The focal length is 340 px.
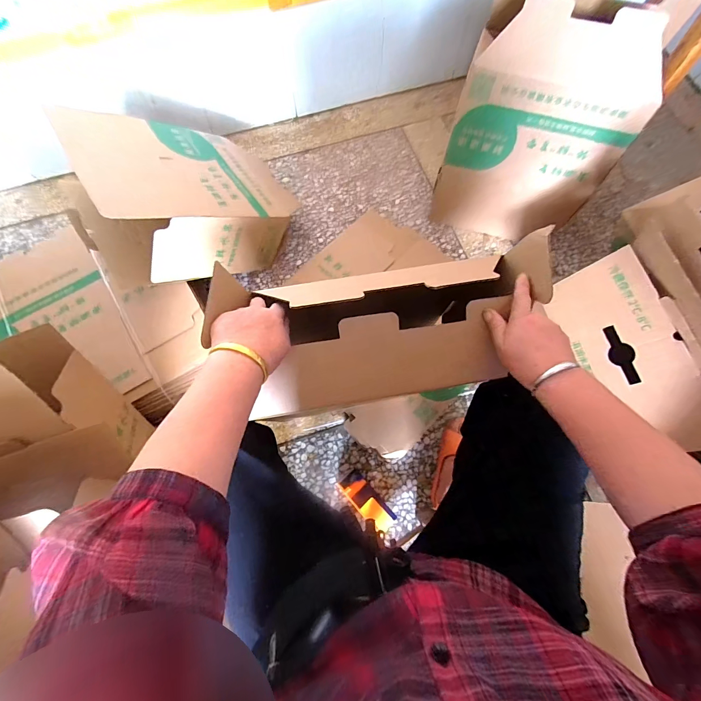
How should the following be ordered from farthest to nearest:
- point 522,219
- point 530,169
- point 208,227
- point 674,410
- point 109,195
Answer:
point 522,219
point 530,169
point 208,227
point 109,195
point 674,410

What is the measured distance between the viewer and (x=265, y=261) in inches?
41.38

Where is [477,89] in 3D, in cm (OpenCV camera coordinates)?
(28.3, -58.5, 76.5)

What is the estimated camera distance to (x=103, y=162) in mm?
740

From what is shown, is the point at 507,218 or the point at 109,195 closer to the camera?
the point at 109,195

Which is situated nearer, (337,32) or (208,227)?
(208,227)

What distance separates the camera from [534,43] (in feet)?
2.252

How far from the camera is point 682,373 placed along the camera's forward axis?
23.48 inches

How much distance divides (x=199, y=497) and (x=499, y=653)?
9.24 inches

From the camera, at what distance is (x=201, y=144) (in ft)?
3.120

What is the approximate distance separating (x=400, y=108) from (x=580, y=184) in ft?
2.558

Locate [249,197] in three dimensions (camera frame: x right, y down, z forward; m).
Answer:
(-0.269, -0.407, 0.908)

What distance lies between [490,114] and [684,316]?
0.585 m

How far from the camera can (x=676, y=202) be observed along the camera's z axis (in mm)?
578

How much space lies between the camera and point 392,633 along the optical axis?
0.258 metres

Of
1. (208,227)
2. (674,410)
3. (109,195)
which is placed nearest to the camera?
(674,410)

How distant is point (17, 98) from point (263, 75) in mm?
733

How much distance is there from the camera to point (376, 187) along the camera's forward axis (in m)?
1.185

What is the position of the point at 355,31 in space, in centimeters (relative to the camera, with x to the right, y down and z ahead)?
(1.6, -104.2, 111.8)

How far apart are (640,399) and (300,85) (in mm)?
1382

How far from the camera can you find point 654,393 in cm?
64.1

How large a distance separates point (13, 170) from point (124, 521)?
159.4 centimetres
